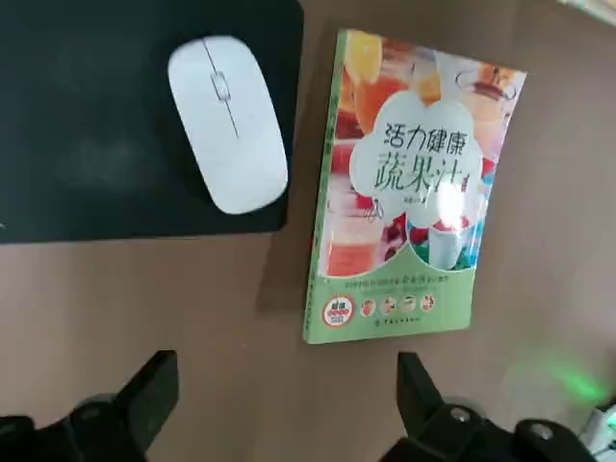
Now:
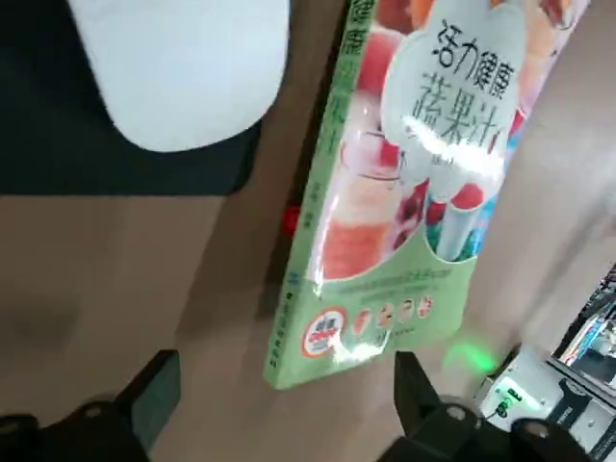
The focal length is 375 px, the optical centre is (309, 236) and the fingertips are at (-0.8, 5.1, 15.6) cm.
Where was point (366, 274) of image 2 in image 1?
[363, 275]
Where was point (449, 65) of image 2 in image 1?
[401, 145]
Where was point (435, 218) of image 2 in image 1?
[420, 239]
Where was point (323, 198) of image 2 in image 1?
[322, 230]
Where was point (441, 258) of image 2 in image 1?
[434, 267]
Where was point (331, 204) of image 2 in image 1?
[329, 233]
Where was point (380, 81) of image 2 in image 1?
[347, 165]
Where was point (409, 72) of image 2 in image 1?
[367, 156]
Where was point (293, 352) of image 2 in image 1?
[316, 321]
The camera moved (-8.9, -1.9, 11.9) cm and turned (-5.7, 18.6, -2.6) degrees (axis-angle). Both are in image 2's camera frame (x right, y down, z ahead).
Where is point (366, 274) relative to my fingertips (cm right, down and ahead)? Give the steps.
Match in image 1: (363, 275)
Lens distortion: small
With the camera's turn undone = (363, 275) rotated by (5.7, -18.6, 2.6) degrees = (239, 237)
Shift in x = 239 − 366 = -127 px
Pixels from centre = 239 − 309 = -70 px
Depth = (focal length × move right − pixels from centre × move ahead) ÷ shift = (375 × (-8.9) − (-70) × 11.9) ÷ (-127) = (-3337.5 − (-833)) ÷ (-127) = -2504.5 ÷ (-127) = 19.7 cm
Right of the camera = (x − centre x) × depth ÷ focal length = (366 − 309) × 19.7 ÷ 375 = 3.0 cm
Down from the camera = (y − centre y) × depth ÷ focal length = (274 − 236) × 19.7 ÷ 375 = 2.0 cm
From the fingertips = (right, down, depth) − fingertips = (3.0, 2.0, 19.7) − (-0.8, 5.1, 15.6) = (3.8, -3.1, 4.1) cm
Between the fingers? no
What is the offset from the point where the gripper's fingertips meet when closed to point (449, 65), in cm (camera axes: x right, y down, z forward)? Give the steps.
Match in image 1: (401, 145)
Lens distortion: small
With the camera's turn undone = (401, 145) rotated by (5.7, -18.6, 2.6) degrees = (283, 109)
Shift in x = 283 − 449 = -166 px
Pixels from centre = 283 − 309 = -26 px
Depth = (focal length × move right − pixels from centre × move ahead) ÷ shift = (375 × (-8.9) − (-26) × 11.9) ÷ (-166) = (-3337.5 − (-309.4)) ÷ (-166) = -3028.1 ÷ (-166) = 18.2 cm
Right of the camera = (x − centre x) × depth ÷ focal length = (449 − 309) × 18.2 ÷ 375 = 6.8 cm
Down from the camera = (y − centre y) × depth ÷ focal length = (65 − 236) × 18.2 ÷ 375 = -8.3 cm
From the fingertips = (right, down, depth) − fingertips = (6.8, -8.3, 18.2) − (-0.8, 5.1, 15.6) = (7.6, -13.4, 2.6) cm
Between the fingers? no
